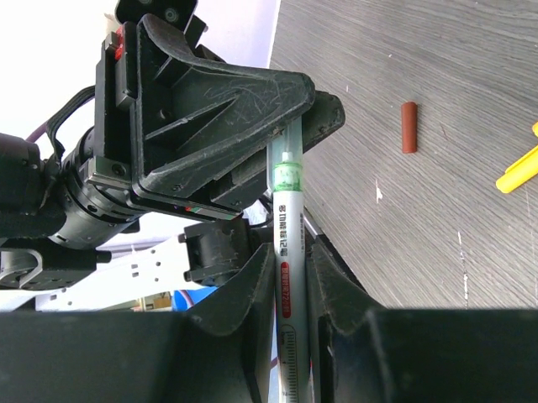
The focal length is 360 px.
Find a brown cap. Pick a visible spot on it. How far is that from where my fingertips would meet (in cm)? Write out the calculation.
Where the fingertips would meet: pixel (290, 250), depth ~ 14.9 cm
Brown cap: pixel (409, 108), depth ~ 30.1 cm
Ahead = object depth - fingertip depth = 30.1 - 14.9 = 15.2 cm
Right of the fingertips ~ 9.6 cm
Down from the fingertips ~ -9.9 cm
Straight-line distance = sqrt(ahead**2 + right**2 + down**2) = sqrt(15.2**2 + 9.6**2 + (-9.9)**2) = 20.5 cm
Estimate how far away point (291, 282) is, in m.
0.12
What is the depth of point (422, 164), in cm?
30.4
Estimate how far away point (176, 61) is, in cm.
16.9
